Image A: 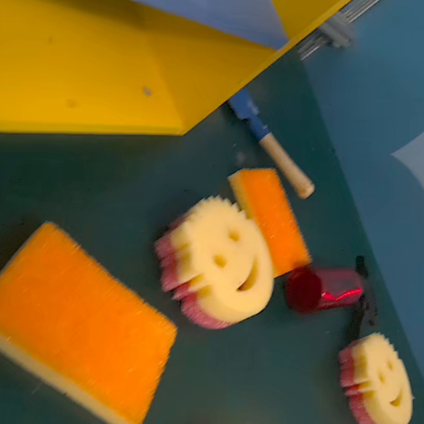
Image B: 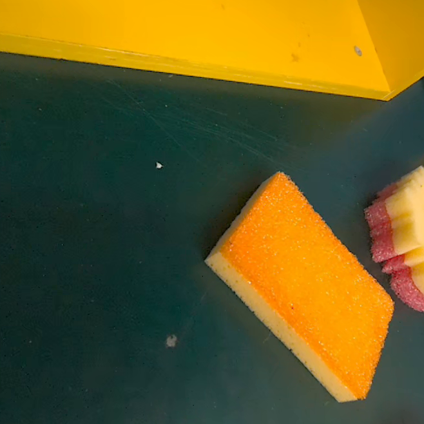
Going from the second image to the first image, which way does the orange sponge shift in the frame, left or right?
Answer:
left
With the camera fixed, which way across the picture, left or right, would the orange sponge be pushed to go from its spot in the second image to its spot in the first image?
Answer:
left
